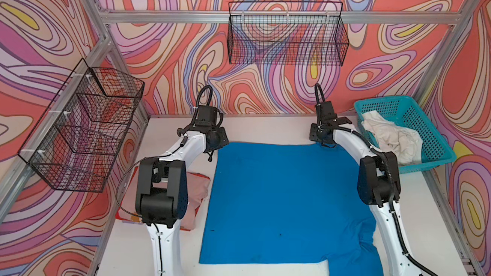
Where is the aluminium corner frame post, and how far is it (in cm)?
(121, 57), 103.0 cm
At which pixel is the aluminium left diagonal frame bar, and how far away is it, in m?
(5, 207), 0.564 m
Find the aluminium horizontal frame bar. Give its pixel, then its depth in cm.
(228, 17), 89.3 cm
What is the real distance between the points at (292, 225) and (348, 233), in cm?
18.1
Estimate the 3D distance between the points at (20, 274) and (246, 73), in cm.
89.8
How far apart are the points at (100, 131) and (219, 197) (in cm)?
46.4
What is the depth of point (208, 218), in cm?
92.5
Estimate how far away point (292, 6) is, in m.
0.93
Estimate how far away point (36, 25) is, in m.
0.68
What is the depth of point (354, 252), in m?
0.84
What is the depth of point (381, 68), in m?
1.12
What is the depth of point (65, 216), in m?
0.78
